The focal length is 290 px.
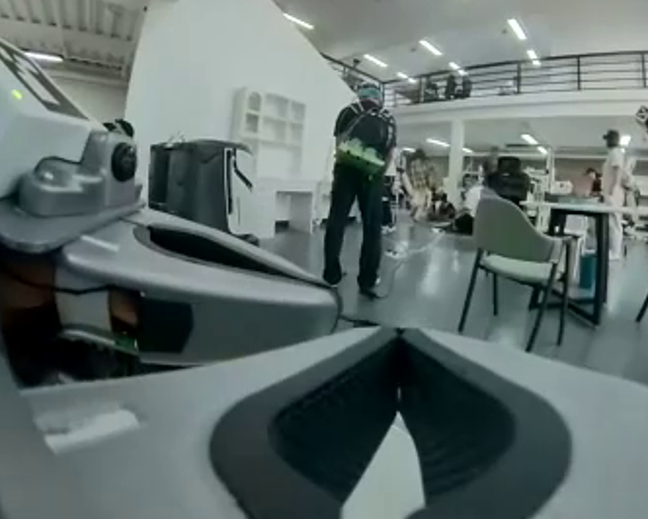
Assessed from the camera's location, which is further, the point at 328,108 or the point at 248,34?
the point at 328,108

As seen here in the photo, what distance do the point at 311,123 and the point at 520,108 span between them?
158.85 inches

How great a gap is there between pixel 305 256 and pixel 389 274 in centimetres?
86.9

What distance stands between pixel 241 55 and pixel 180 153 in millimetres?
1934

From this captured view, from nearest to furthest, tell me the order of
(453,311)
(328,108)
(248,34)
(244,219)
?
1. (453,311)
2. (244,219)
3. (248,34)
4. (328,108)

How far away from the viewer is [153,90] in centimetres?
254.5

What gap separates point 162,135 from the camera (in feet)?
9.377

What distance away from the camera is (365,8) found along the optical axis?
18.334 feet

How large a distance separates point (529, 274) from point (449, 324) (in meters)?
0.636

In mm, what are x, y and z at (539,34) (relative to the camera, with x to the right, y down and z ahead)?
(4120, -4348, 3592)

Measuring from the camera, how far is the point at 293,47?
12.233 ft

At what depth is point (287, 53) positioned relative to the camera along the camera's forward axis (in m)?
3.692

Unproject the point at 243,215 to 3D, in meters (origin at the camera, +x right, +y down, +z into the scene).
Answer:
(-0.729, -0.370, 2.679)

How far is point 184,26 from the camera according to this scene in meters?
2.531

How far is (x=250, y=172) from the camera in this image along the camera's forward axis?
2.684 meters

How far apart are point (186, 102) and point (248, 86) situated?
2.990 feet

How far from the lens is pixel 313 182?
4138 mm

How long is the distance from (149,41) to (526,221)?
3437 millimetres

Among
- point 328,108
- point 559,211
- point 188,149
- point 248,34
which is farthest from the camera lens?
point 328,108

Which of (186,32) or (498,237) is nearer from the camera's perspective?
(498,237)

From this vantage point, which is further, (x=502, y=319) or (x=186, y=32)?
(x=186, y=32)

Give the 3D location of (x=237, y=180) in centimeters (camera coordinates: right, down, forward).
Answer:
(-78.3, -66.2, 258.0)

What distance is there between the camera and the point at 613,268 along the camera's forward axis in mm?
2403
